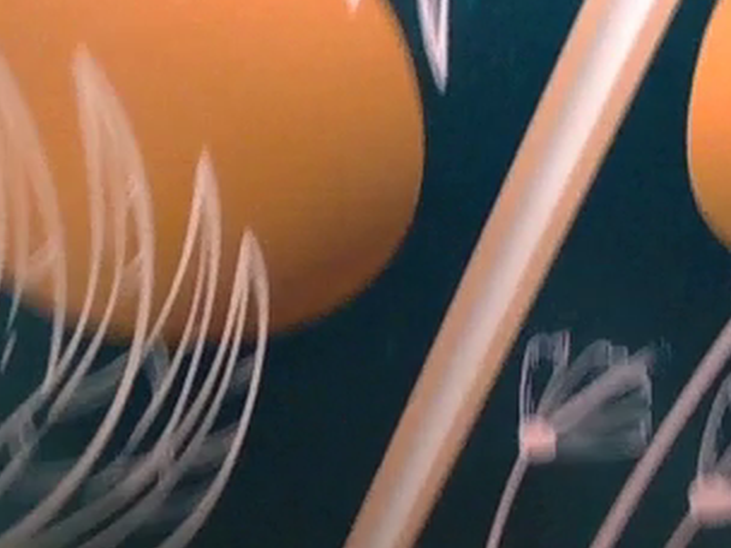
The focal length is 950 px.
Please estimate how far the spot at pixel (207, 37) lies from the spot at pixel (289, 457). (in cm) Digits only.
=> 26.2
Please estimate how far the spot at pixel (489, 265) lies from the spot at pixel (621, 150). (in cm) Digits only.
=> 8.9
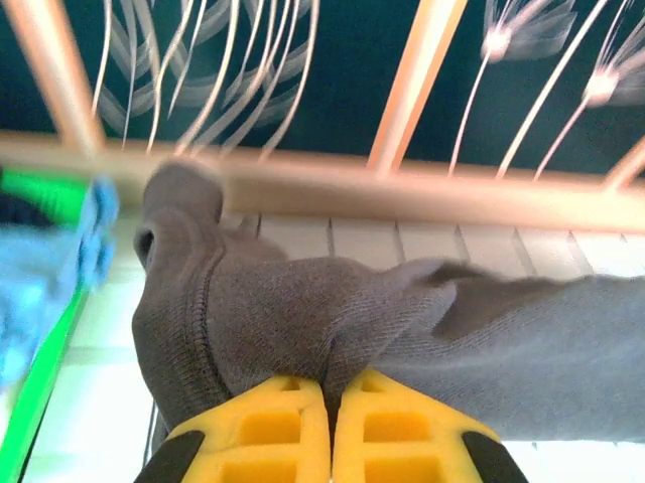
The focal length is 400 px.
Please estimate how far the spot at pixel (45, 158) lies from the spot at pixel (215, 31). (in cm) Digits only.
=> 25.4
Please estimate how far the spot at pixel (629, 269) lies from the spot at pixel (388, 32). (in cm) Digits only.
=> 54.2
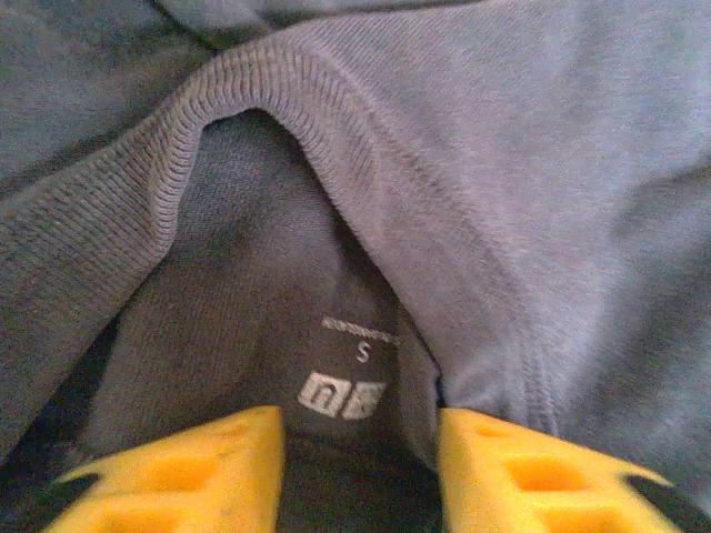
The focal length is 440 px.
Please estimate how far the spot at pixel (169, 324) lies from the spot at pixel (148, 320). (in cm) Digits only.
=> 0.4
Please estimate how far the spot at pixel (507, 414) lies from the spot at pixel (521, 484). (in cm) Digits only.
=> 2.4
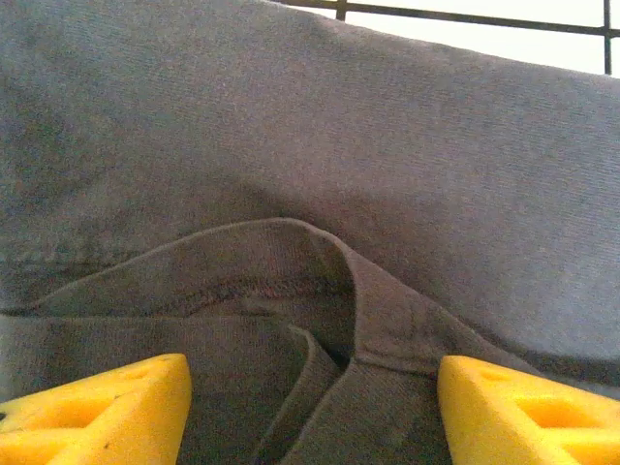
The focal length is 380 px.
Please estimate how far the spot at pixel (310, 168) lies from the spot at pixel (73, 321). (in cm) Digits only.
=> 7.5
Please estimate how far the spot at pixel (201, 421) lies from the spot at pixel (244, 350). (in cm) Digits only.
=> 2.0
